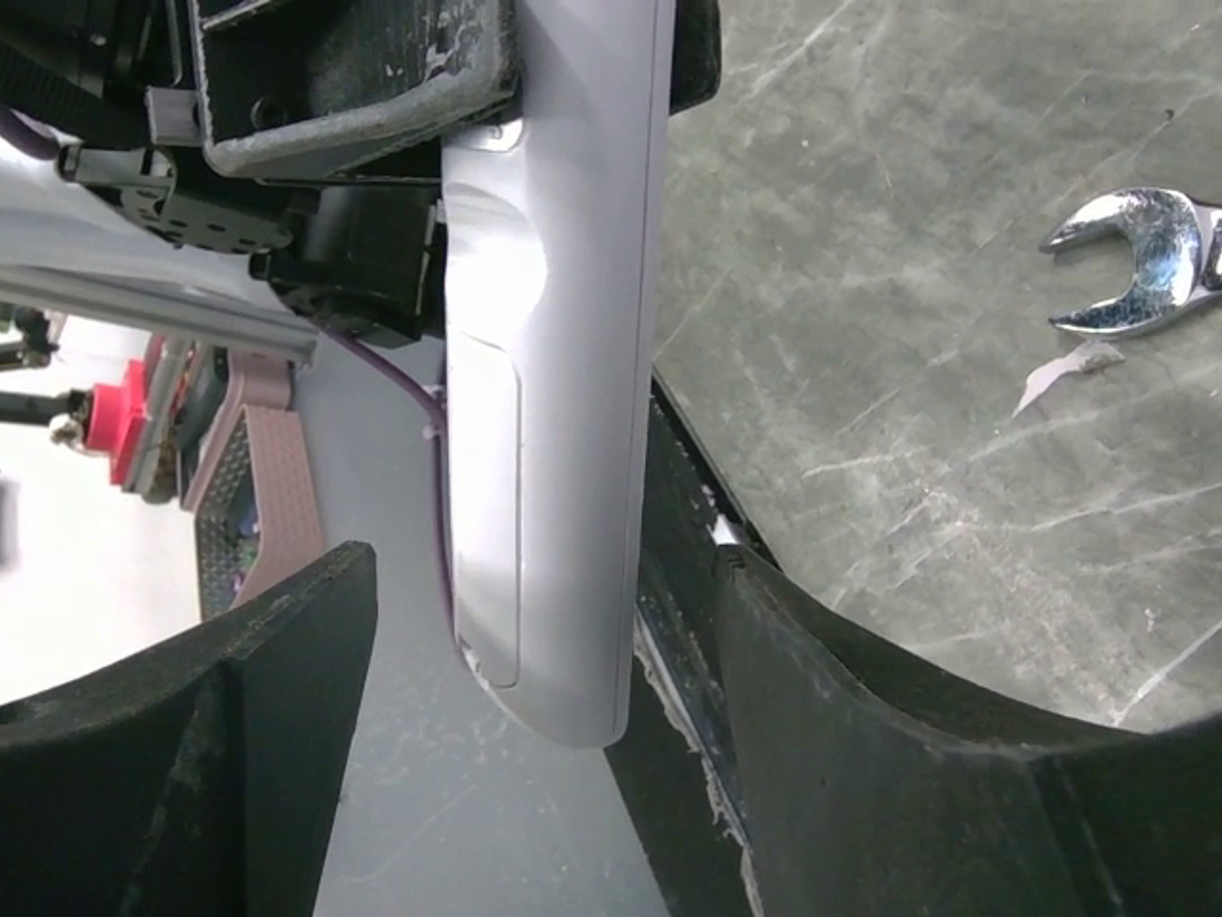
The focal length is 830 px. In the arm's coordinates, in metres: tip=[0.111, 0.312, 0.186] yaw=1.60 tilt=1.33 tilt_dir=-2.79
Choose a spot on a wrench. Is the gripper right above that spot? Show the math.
Wrench: pixel (1213, 249)
Going straight down, the gripper lands at: (540, 558)
Gap right in the image ≈ 0.072 m
Gap up in the image ≈ 0.090 m
Image right, in the arm's axes = (cos(yaw), sin(yaw)) = (cos(1.60), sin(1.60)) = (-0.029, 1.000)
Image up, in the arm's axes = (-sin(yaw), cos(yaw)) = (-1.000, -0.029)
Move = gap right · image right + gap up · image up = 0.072 · (-0.029, 1.000) + 0.090 · (-1.000, -0.029) = (-0.092, 0.069) m
New position = tip + move = (0.111, 0.312) + (-0.092, 0.069) = (0.019, 0.381) m
Length of the move = √((-0.092)² + 0.069²) = 0.115 m
Lined up (within 0.02 m)? 0.115 ≥ 0.02, so no
